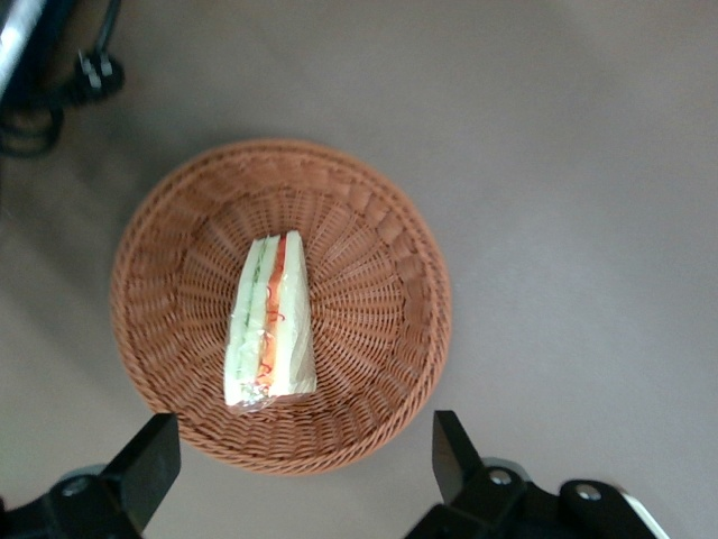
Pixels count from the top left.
Point to a sandwich. x=269, y=320
At which pixel can you see the basket, and how far away, in cm? x=370, y=303, 41.6 cm
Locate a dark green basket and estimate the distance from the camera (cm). not in frame
